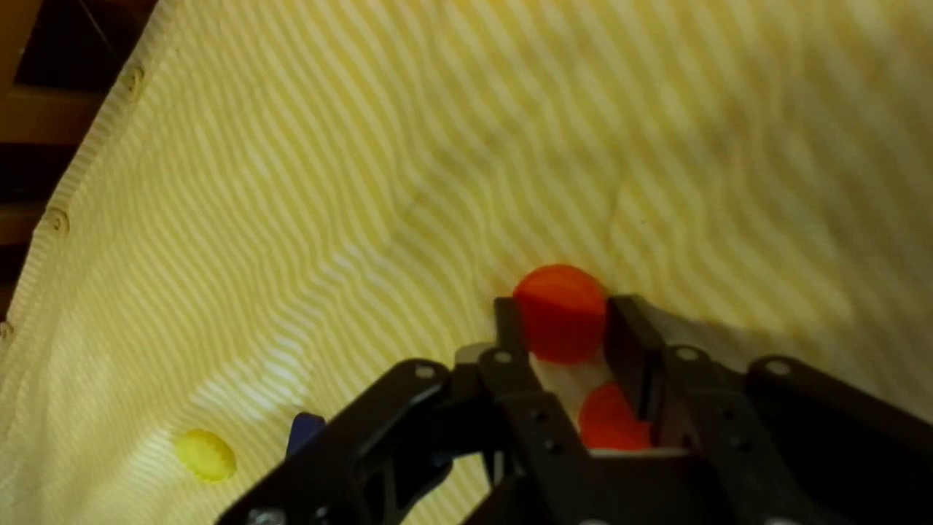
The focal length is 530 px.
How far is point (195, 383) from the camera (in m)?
0.270
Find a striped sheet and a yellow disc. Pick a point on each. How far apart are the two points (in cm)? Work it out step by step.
Striped sheet: at (354, 155), depth ~ 19.8 cm
Yellow disc: at (202, 450), depth ~ 28.0 cm
Gap in the image plane ~ 16.9 cm
Depth gap = 28.0 - 19.8 = 8.2 cm
Total distance = sqrt(gap in the image plane**2 + depth gap**2) = sqrt(16.9**2 + 8.2**2) = 18.8 cm
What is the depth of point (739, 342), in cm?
14.4
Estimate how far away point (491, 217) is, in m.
0.174
